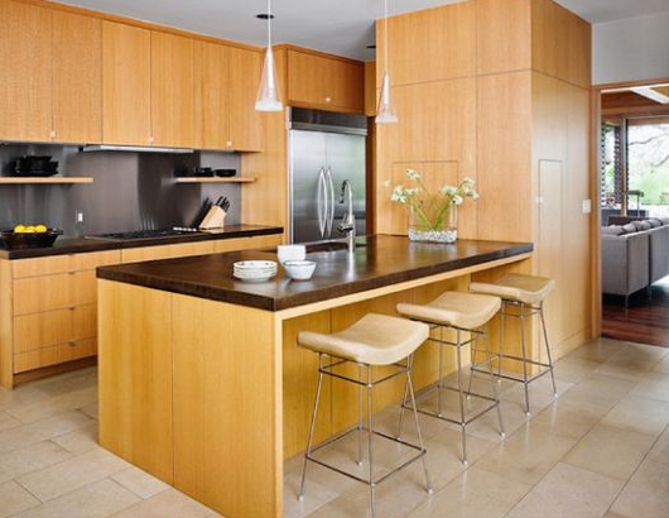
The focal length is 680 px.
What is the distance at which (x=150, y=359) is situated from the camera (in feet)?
9.64

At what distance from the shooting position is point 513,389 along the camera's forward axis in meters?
4.26

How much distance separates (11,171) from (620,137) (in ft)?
32.7

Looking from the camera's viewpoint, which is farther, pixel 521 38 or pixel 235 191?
pixel 235 191

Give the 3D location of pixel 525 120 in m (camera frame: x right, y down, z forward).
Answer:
(1.25, -0.91, 4.47)

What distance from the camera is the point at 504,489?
2866 mm

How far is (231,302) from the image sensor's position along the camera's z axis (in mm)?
2527

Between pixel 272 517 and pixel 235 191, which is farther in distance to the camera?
pixel 235 191

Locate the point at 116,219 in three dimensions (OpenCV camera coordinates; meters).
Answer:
(-1.75, -0.32, 5.43)

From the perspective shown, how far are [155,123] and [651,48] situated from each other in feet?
12.6

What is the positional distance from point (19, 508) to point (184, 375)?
2.75ft

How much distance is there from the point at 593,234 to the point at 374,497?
3769mm

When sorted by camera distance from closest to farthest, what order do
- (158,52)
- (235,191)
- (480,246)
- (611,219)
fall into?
(480,246) → (158,52) → (235,191) → (611,219)

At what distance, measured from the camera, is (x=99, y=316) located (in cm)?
317

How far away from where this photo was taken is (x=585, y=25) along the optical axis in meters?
5.28

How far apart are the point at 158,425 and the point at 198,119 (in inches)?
130

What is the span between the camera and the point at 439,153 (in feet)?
16.0

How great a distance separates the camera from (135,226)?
18.3 feet

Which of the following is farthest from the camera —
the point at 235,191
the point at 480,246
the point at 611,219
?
the point at 611,219

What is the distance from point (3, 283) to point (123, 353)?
167 cm

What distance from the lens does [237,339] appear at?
2533 mm

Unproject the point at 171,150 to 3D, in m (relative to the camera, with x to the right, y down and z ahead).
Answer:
(-1.33, -0.88, 5.51)

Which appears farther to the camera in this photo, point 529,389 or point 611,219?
point 611,219
